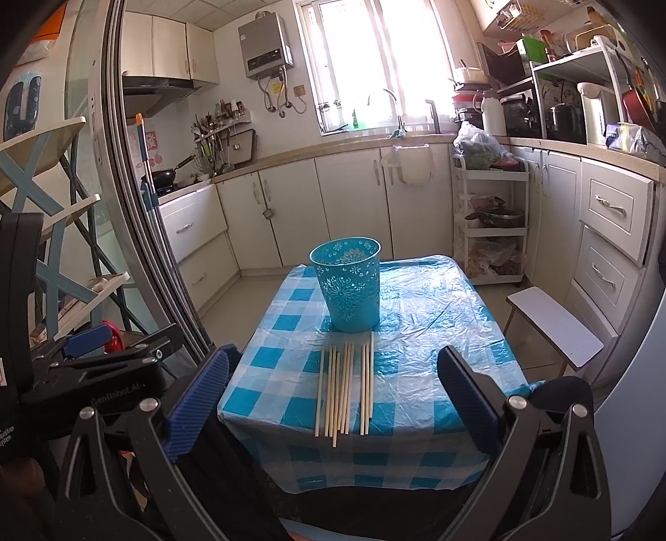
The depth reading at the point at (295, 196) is 1463 mm.
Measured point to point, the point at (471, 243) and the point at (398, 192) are 478 mm apart.
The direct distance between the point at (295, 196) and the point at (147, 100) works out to 1312 mm.
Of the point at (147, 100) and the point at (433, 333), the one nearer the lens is the point at (433, 333).
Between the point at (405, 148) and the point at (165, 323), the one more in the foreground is the point at (165, 323).
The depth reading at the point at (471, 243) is 1154 mm.
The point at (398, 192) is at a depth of 1306 mm.
